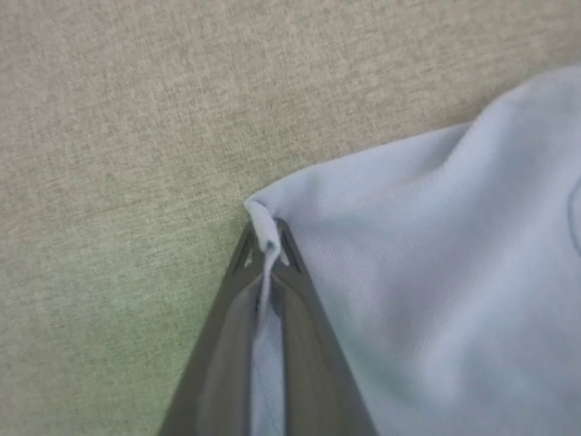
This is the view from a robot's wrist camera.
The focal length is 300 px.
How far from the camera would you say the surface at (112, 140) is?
93 millimetres
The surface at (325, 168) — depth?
92 millimetres
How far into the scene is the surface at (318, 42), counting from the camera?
90 millimetres
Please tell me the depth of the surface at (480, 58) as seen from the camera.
92 millimetres
